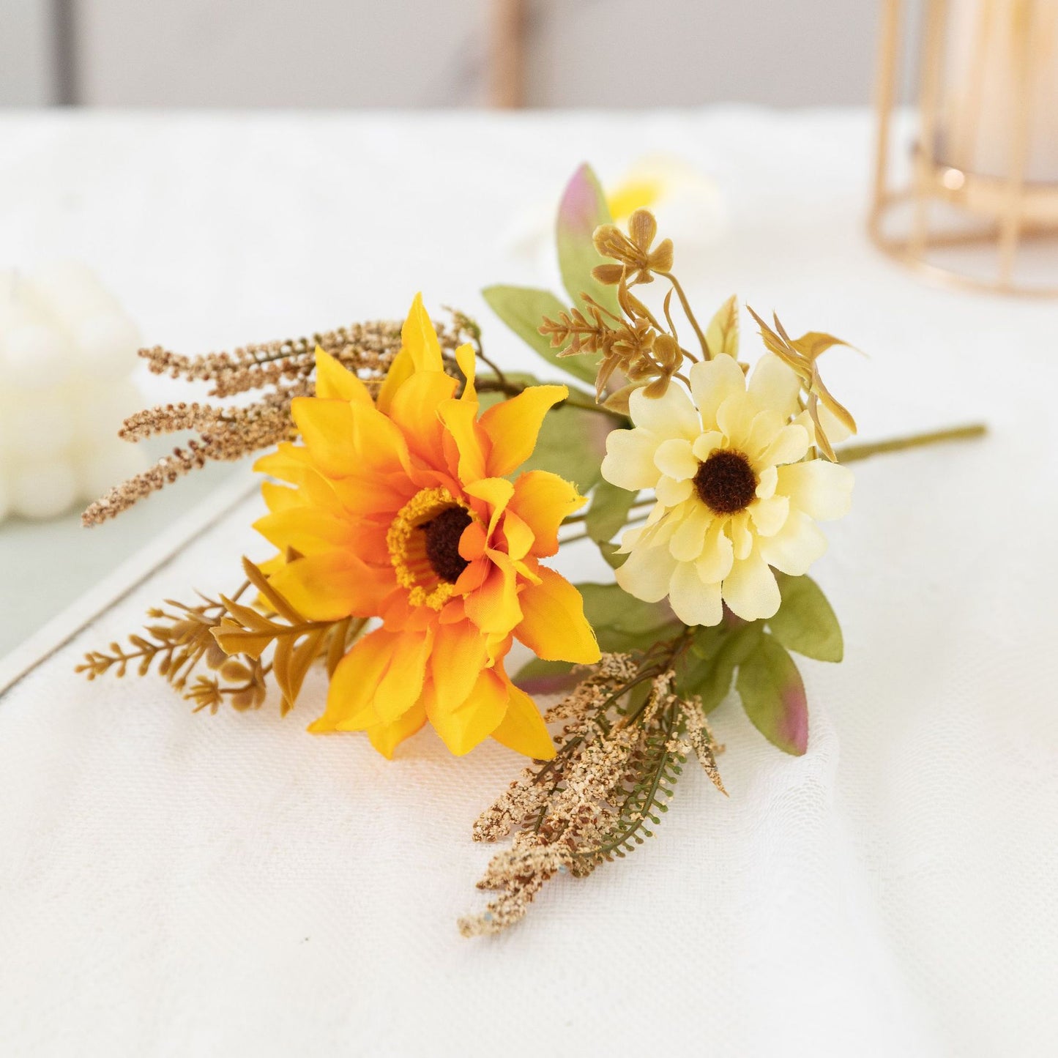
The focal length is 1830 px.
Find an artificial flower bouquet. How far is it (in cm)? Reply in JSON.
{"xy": [485, 522], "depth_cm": 35.2}
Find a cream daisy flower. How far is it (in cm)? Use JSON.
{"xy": [723, 491], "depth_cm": 35.0}
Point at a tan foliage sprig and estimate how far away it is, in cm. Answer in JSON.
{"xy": [256, 416], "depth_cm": 37.7}
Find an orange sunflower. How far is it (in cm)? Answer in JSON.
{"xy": [427, 546], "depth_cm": 36.3}
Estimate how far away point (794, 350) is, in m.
0.35
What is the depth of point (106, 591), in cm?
43.2
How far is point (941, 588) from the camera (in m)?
0.44
